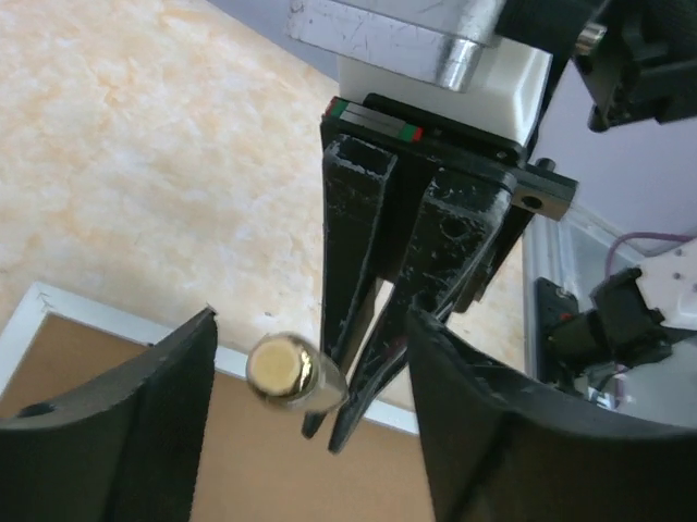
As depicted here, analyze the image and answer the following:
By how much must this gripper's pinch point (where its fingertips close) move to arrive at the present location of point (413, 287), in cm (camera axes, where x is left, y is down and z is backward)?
(-3.2, -1.1, -0.7)

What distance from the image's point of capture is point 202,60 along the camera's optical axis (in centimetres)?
53.5

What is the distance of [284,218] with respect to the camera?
0.48m

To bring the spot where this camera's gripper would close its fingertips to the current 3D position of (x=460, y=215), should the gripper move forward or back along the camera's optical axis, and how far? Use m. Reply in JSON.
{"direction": "back", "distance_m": 0.018}

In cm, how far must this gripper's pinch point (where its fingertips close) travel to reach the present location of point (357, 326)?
2.9

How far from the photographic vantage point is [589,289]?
69.9cm

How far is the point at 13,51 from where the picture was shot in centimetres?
41.2

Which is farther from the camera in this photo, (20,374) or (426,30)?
(20,374)

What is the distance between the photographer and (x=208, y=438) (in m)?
0.32

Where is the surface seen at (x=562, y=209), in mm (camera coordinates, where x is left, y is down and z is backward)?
(-61, -15, -140)

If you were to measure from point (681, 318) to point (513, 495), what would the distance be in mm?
469

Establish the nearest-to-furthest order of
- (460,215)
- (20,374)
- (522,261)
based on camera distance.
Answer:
(460,215) < (20,374) < (522,261)

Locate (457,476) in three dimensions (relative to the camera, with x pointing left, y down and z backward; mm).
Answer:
(-22, 44, -97)

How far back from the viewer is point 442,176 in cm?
13.4

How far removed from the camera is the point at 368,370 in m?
0.17

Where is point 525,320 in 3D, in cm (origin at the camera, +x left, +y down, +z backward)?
(-21.7, 7.3, -59.8)

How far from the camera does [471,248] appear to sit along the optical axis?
5.42 inches

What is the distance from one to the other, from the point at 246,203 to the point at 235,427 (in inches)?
8.74

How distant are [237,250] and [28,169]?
7.31 inches

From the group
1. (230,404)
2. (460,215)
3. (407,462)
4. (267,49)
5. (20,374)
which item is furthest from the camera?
(267,49)

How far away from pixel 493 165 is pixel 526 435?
91mm

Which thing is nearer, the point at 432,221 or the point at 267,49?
the point at 432,221

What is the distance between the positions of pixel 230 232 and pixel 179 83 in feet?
0.63

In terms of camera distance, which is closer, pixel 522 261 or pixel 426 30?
pixel 426 30

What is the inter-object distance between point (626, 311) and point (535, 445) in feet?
1.62

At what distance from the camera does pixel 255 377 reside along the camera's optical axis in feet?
0.30

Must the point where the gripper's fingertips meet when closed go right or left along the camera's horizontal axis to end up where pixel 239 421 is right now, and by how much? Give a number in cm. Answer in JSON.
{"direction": "left", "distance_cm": 6.9}
